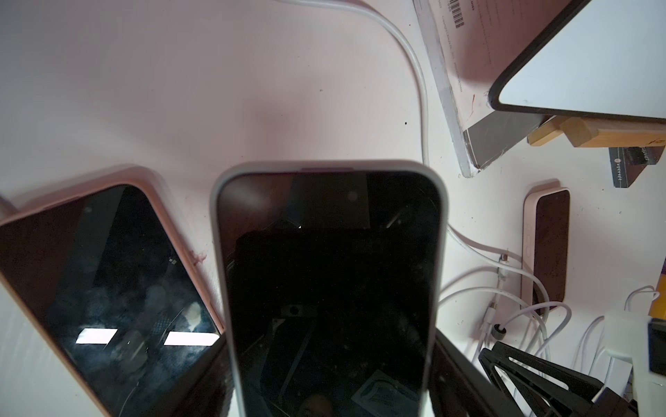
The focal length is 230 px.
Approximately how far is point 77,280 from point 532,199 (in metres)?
0.403

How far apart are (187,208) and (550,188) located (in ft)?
1.302

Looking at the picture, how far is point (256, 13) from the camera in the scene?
15.4 cm

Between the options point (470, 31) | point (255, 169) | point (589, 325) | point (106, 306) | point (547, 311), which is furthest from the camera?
point (589, 325)

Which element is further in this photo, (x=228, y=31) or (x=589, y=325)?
(x=589, y=325)

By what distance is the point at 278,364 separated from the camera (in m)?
0.079

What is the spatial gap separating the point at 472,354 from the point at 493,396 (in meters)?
0.274

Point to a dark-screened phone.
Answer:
(330, 274)

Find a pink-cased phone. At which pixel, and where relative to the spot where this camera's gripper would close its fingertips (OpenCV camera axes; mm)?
(108,274), offset (-126, -15, 36)

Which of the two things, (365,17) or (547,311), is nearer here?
(365,17)

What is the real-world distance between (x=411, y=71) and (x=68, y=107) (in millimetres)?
233

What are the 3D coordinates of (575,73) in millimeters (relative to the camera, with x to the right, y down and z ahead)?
(168, -85, 160)

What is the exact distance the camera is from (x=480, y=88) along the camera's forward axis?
21.6 centimetres

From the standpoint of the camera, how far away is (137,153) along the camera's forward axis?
0.140 m

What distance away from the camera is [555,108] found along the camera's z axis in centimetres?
19.3

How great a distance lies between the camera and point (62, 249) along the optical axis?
0.404 ft

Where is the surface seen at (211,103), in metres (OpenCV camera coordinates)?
(-0.077, -0.062, 0.151)

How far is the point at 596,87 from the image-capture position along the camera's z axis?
0.179 m

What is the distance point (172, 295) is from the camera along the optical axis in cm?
14.5
